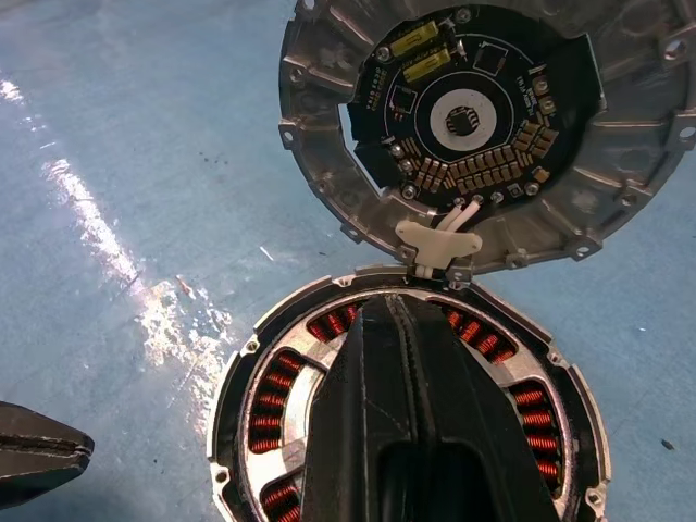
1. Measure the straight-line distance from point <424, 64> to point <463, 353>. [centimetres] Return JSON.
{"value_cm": 6.6}
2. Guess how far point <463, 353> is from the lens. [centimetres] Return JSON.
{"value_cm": 7.8}
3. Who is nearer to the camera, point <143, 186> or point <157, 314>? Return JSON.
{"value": "point <157, 314>"}
